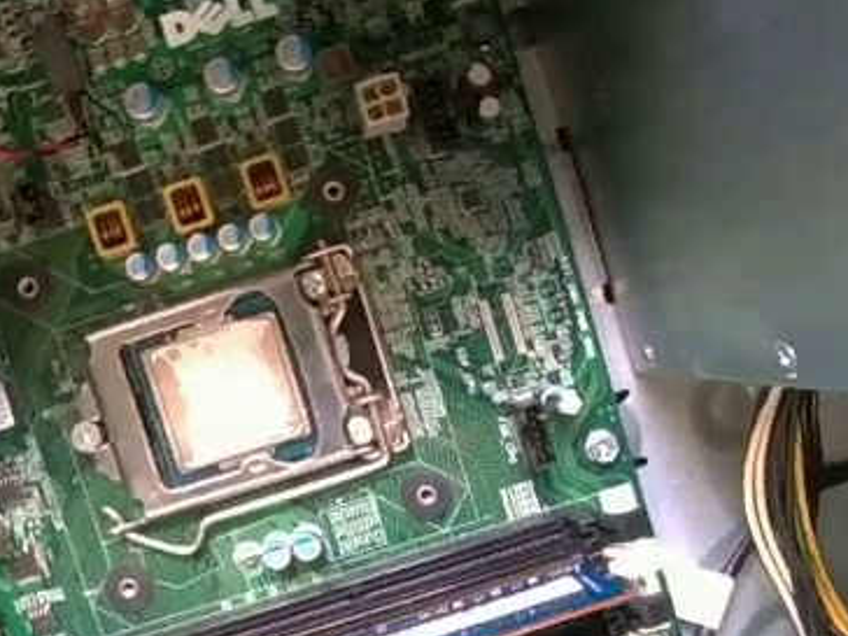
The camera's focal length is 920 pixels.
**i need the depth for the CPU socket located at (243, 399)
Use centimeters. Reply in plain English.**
The CPU socket located at (243, 399) is at a depth of 21.3 centimeters.

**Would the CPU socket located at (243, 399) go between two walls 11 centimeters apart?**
yes

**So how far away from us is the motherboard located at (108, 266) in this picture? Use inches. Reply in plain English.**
The motherboard located at (108, 266) has a depth from the camera of 8.5 inches.

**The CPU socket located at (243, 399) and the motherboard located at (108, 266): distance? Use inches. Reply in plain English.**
The distance of the CPU socket located at (243, 399) from the motherboard located at (108, 266) is about 1.8 inches.

